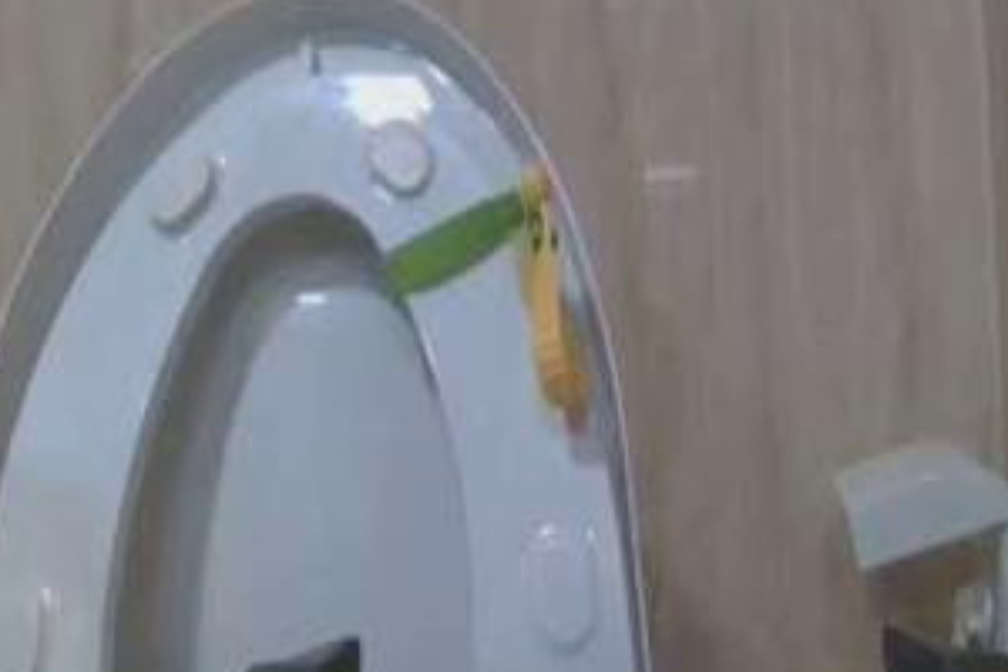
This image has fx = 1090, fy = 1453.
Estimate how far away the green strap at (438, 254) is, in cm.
58.5
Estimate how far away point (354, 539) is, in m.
0.632
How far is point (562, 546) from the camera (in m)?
0.547
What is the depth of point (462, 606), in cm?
61.8
